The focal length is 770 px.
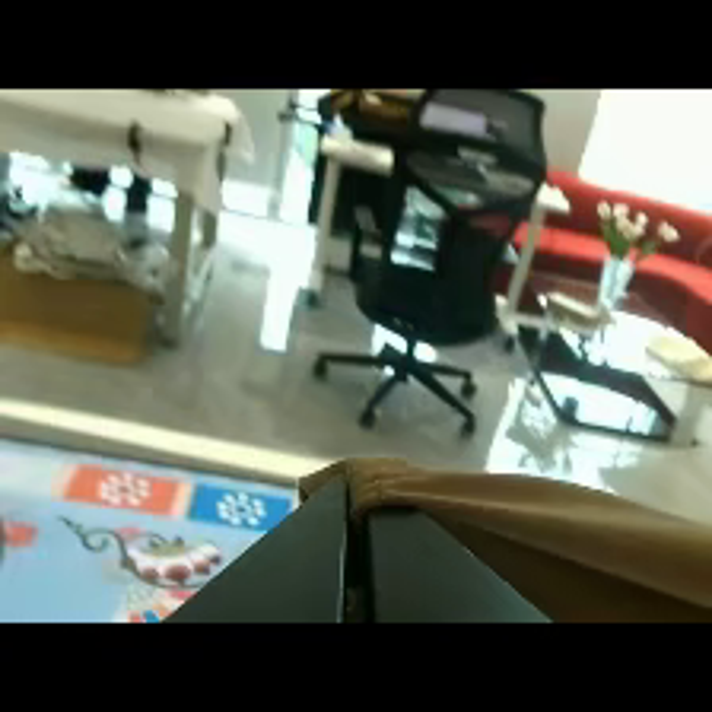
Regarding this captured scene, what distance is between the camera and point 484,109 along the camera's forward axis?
226.7cm

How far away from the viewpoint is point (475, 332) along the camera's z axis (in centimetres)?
217.6

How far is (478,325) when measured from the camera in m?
2.176

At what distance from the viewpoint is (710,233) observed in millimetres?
3775
